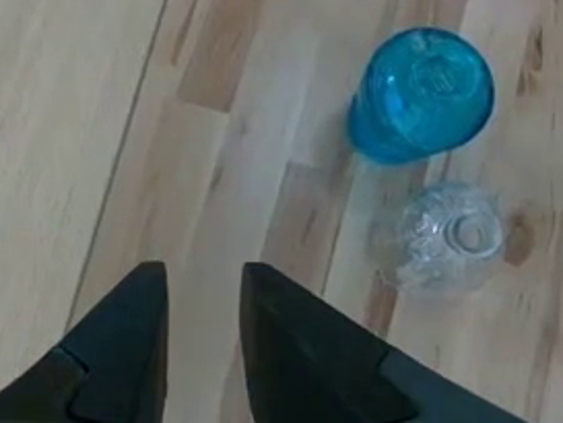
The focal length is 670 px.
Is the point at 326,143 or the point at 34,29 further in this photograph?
the point at 326,143

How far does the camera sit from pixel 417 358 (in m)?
0.440

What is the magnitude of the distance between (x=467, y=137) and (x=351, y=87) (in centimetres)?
10.3

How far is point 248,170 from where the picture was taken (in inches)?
17.32

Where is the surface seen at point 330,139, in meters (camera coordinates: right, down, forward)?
(0.030, -0.048, 0.452)

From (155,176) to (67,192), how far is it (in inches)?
6.11

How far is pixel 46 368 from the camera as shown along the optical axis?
68 mm

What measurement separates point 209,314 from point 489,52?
25.7cm

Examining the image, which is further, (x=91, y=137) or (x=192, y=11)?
(x=192, y=11)

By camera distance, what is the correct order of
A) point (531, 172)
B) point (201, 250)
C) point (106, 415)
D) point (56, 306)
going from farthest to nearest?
1. point (531, 172)
2. point (201, 250)
3. point (56, 306)
4. point (106, 415)

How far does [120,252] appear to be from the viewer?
41.9cm

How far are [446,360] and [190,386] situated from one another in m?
0.158

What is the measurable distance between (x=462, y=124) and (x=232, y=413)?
21.5cm

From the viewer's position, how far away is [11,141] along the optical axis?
0.902 feet

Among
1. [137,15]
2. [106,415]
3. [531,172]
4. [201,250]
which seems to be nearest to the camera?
[106,415]

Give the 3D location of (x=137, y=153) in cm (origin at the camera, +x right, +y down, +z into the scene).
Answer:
(-9.6, -3.8, 43.0)

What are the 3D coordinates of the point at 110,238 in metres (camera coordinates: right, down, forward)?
(-0.110, 0.017, 0.419)

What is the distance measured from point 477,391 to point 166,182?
9.07 inches

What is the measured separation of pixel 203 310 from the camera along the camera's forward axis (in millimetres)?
422

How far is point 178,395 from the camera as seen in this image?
0.412 meters

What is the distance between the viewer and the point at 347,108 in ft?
1.499

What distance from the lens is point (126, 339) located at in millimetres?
75

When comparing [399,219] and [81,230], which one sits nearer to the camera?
[81,230]
